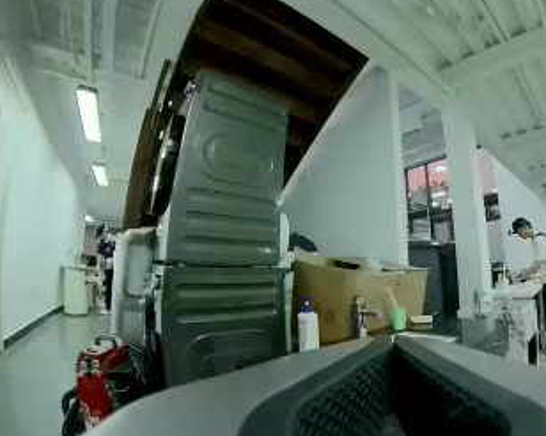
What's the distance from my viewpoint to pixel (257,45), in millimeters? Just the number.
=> 1860
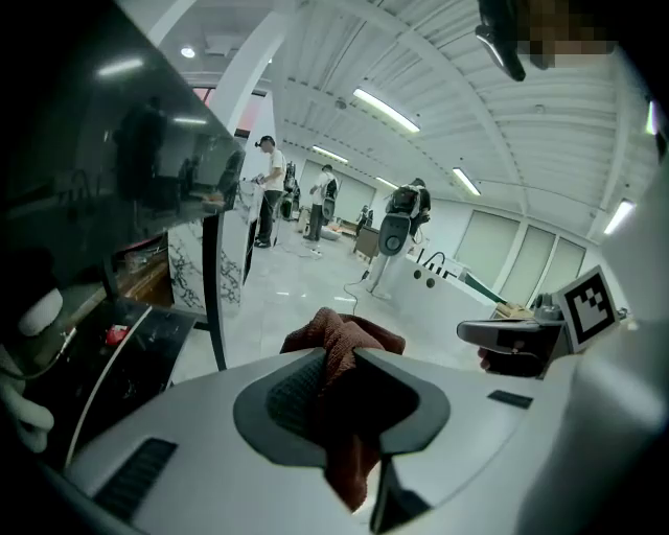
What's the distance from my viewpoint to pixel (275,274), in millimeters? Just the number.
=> 1636
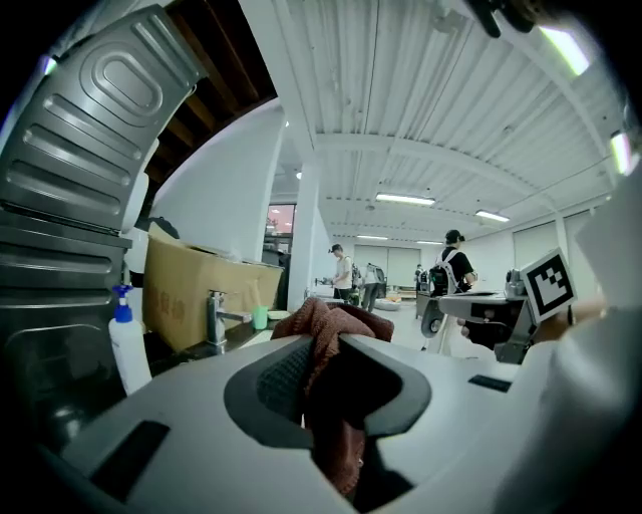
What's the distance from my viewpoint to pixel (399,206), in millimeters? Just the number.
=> 3513
